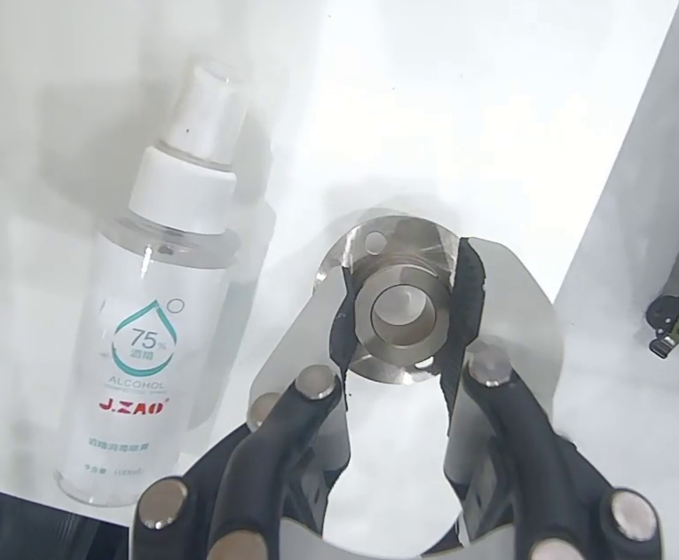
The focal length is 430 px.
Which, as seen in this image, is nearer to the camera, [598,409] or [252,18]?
[252,18]

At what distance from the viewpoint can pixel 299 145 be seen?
0.156m

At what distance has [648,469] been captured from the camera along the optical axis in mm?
836

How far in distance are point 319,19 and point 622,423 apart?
3.228ft

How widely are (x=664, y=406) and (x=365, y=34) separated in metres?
0.998

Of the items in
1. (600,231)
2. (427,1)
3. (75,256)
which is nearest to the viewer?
(427,1)

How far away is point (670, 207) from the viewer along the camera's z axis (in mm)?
703

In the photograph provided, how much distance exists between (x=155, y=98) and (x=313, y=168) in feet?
0.190

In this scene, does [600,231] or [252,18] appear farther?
[600,231]

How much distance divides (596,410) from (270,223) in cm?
90.3

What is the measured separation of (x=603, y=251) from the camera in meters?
0.735

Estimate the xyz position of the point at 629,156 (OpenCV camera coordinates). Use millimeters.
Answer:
(520, -226, 688)

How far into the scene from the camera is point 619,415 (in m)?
0.812

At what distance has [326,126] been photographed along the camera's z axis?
0.154m

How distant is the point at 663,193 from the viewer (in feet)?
2.292

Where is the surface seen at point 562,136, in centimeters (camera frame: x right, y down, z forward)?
(8.2, -5.4, 14.7)

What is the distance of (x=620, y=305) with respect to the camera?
2.481 feet

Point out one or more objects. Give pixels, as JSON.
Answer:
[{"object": "spray bottle", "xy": [148, 323]}]
